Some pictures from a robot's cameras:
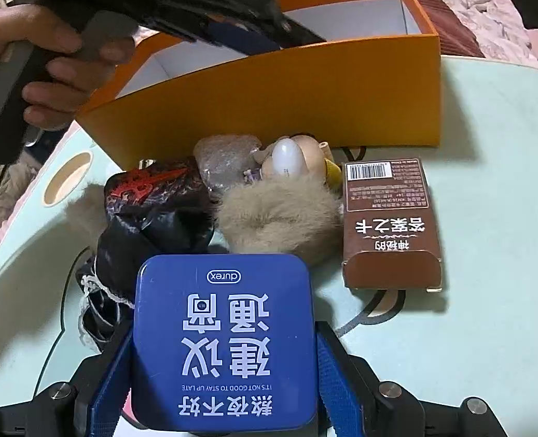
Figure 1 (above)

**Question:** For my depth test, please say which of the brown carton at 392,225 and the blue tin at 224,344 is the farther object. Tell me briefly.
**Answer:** That would be the brown carton.

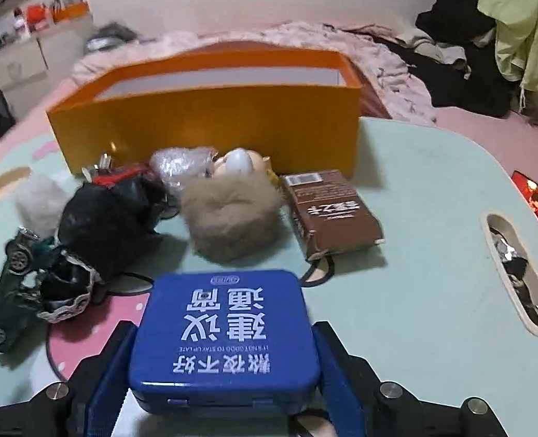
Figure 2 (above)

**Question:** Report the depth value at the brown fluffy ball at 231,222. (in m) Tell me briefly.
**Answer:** Its depth is about 0.153m.

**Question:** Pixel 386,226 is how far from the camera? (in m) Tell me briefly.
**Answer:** Roughly 0.185m.

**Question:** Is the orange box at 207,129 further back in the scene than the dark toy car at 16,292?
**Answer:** Yes

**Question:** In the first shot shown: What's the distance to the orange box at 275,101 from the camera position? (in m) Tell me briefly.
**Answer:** Somewhere near 0.162m.

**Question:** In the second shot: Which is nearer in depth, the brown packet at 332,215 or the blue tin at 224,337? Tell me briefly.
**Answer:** The blue tin, I think.

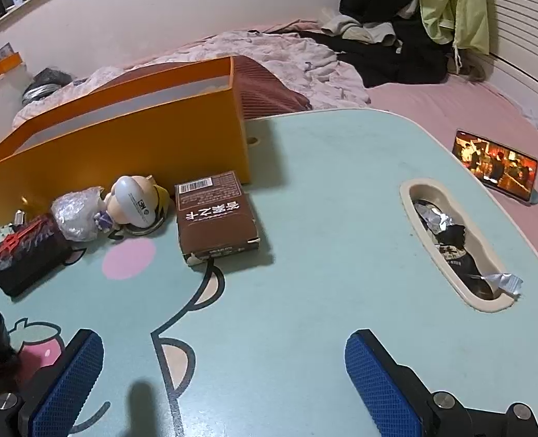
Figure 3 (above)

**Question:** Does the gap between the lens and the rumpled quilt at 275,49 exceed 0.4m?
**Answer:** Yes

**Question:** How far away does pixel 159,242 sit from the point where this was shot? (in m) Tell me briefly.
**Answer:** Somewhere near 0.180m.

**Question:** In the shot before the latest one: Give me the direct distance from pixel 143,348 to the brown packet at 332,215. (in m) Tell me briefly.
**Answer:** roughly 0.110m

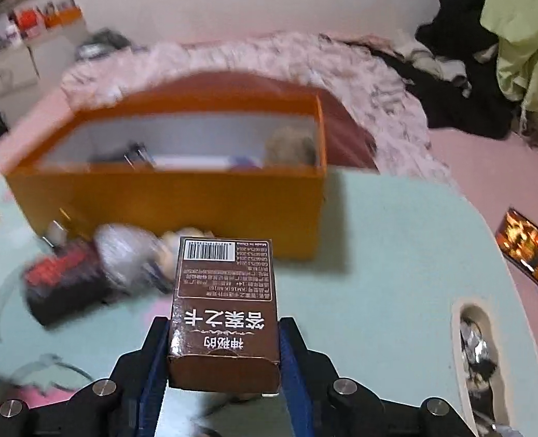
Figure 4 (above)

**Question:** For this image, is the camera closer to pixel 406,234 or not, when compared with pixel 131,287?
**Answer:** No

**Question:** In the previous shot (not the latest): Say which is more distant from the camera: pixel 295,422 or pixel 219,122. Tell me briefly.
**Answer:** My answer is pixel 219,122.

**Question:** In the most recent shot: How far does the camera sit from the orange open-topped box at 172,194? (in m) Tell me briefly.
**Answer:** Depth: 0.184m.

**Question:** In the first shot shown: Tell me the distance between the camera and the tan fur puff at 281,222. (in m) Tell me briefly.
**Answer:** 0.130m from the camera.

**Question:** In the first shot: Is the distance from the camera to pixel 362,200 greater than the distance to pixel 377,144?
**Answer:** No

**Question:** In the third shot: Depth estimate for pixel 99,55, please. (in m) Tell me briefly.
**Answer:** It's roughly 1.170m from the lens.

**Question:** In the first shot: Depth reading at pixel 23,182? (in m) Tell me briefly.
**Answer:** Looks like 1.478m.

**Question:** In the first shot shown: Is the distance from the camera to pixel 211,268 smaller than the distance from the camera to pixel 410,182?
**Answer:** Yes

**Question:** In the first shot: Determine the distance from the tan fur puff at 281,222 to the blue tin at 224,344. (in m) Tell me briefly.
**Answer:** They're about 0.055m apart.

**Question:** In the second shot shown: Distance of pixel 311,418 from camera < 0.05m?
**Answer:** No

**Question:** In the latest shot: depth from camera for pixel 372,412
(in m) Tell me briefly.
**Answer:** Roughly 0.063m from the viewpoint.

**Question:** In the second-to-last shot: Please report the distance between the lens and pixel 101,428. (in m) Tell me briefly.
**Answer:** Maybe 0.095m.

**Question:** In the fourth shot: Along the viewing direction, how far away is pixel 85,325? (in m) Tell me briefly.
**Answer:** It's about 0.162m away.

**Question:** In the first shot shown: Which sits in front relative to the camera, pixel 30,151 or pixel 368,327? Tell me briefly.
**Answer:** Going with pixel 368,327.

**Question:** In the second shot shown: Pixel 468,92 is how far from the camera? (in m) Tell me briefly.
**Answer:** Maybe 0.774m.

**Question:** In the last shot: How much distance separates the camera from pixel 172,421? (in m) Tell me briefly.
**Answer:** Its depth is about 0.124m.

